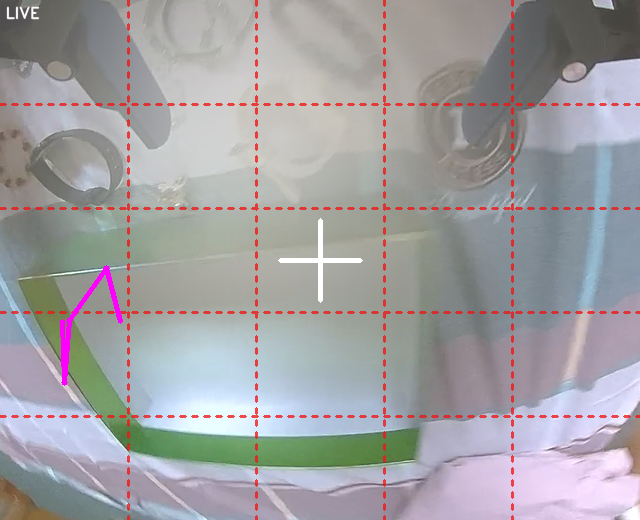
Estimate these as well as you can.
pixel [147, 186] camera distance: 22.4 cm
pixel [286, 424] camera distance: 29.8 cm
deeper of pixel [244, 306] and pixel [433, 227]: Pixel [244, 306]
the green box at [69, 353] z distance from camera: 23.1 cm
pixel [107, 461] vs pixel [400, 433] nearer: Pixel [400, 433]
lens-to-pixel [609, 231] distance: 22.2 cm
